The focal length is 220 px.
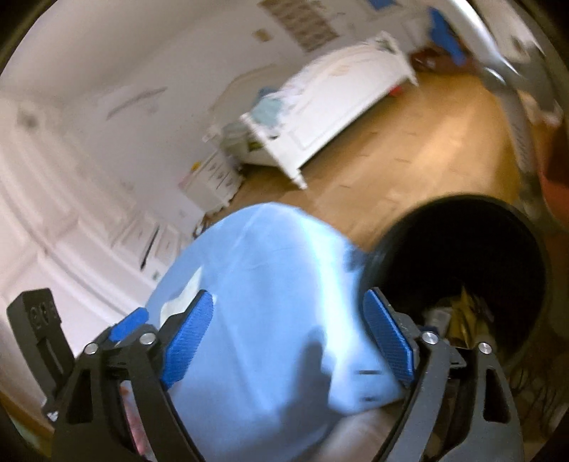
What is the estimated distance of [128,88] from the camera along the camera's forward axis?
2.054m

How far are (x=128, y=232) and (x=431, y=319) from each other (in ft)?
5.560

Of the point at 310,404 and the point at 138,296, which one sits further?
the point at 138,296

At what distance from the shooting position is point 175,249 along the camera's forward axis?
1599 millimetres

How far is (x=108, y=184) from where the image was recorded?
1.411 m

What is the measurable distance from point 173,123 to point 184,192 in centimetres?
114.2

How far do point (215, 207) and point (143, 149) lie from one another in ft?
4.264

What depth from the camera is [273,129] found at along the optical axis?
1356 millimetres

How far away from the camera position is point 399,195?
3.176ft

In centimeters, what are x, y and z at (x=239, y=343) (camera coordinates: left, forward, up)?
(4.7, 20.4, -10.9)

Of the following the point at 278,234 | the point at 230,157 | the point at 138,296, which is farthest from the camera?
the point at 230,157

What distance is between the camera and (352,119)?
1.604m

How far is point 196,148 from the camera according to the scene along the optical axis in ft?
9.367

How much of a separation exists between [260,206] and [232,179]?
100.42 inches

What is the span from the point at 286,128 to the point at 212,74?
96.89 inches

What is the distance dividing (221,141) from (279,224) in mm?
3244

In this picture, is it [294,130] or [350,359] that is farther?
[294,130]

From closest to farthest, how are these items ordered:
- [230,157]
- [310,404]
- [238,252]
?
[310,404]
[238,252]
[230,157]

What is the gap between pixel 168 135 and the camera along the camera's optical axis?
2547 mm

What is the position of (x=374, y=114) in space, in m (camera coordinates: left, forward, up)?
(-0.858, 1.762, 1.183)

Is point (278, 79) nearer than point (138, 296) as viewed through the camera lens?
No

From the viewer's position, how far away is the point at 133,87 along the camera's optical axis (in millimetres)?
2098

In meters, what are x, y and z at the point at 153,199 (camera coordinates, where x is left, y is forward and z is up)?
(1.582, 2.280, 0.457)
